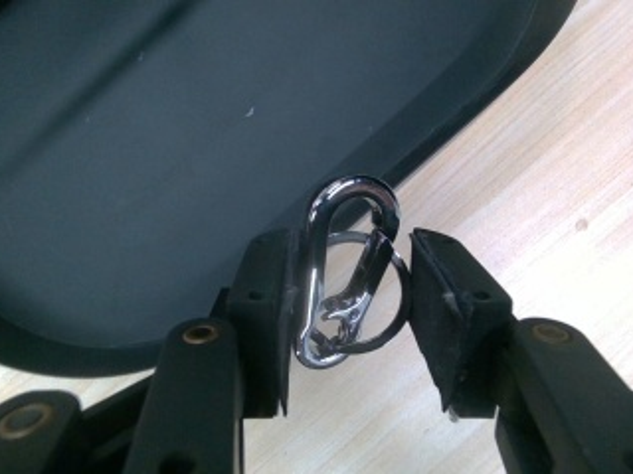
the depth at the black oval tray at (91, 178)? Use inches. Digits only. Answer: 6.8
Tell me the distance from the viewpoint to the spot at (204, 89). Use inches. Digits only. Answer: 6.9
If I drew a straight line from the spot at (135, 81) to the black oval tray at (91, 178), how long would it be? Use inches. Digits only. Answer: 1.7
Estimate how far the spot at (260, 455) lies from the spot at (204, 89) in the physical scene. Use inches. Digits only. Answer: 6.3
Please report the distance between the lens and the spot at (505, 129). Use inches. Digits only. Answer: 7.7
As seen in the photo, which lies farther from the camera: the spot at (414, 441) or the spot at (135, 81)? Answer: spot at (414, 441)
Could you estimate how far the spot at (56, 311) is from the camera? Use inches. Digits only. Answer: 6.8
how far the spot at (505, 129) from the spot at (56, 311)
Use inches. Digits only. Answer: 8.2
